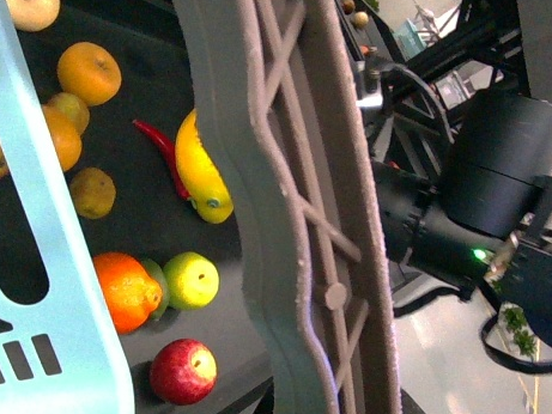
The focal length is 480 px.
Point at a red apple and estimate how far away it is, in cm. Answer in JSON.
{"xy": [182, 372], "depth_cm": 55.2}
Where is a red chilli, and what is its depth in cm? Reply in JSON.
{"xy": [161, 141], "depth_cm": 73.3}
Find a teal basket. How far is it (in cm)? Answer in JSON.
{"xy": [19, 384], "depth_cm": 24.4}
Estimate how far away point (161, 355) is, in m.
0.565
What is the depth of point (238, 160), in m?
0.063
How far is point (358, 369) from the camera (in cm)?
6.9
